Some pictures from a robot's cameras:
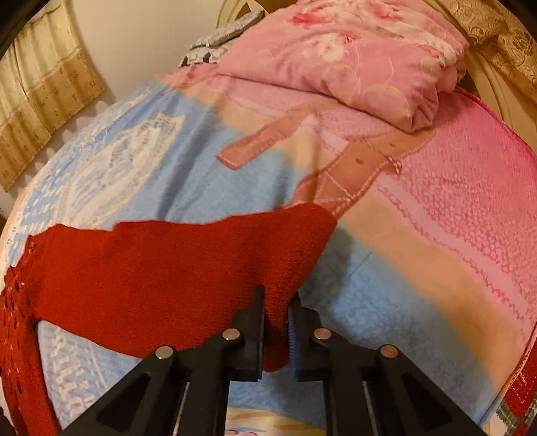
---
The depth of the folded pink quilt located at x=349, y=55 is 0.228 m.
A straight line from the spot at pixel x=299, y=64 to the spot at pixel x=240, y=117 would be 0.140 m long.
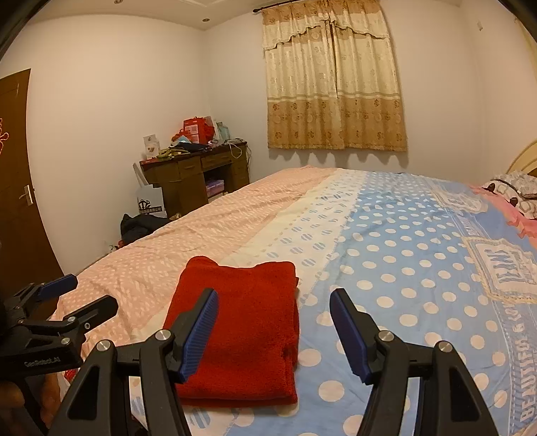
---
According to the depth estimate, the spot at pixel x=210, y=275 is 0.365 m from the camera.
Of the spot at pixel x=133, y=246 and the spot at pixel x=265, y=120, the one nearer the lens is the spot at pixel x=133, y=246.
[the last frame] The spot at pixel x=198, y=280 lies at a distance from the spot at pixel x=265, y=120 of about 2.386 m.
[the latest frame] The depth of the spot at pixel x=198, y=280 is 0.347 m.
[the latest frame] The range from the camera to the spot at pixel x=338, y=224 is 0.616 m.
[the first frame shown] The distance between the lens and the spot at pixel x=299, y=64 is 0.294 m.
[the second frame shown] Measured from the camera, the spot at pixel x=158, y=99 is 1.962 m away.
